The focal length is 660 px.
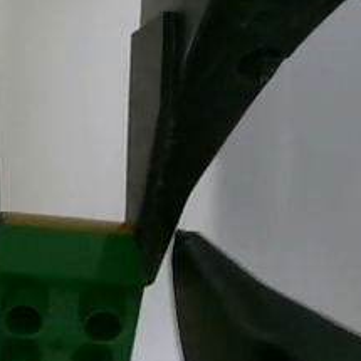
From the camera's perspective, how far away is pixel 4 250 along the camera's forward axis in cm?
13.5

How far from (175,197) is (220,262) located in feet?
0.066

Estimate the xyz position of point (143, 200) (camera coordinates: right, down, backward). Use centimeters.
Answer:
(-0.8, 0.4, -14.0)

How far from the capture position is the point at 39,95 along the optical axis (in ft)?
1.382

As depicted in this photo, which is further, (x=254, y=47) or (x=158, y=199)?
(x=158, y=199)

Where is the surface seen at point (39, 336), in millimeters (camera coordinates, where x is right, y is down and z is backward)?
(-29, 32, -135)

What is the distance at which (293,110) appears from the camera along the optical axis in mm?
348

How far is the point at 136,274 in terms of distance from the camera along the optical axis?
13.8 cm

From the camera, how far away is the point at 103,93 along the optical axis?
400 millimetres

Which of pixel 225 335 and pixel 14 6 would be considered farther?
pixel 14 6

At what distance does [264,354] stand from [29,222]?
7.7 centimetres

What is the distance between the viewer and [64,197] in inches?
15.77

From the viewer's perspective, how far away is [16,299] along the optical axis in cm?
12.9

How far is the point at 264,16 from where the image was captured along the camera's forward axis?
99mm

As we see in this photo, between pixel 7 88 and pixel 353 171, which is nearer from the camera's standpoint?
pixel 353 171

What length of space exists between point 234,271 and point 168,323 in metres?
0.248

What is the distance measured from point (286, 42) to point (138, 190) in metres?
0.053
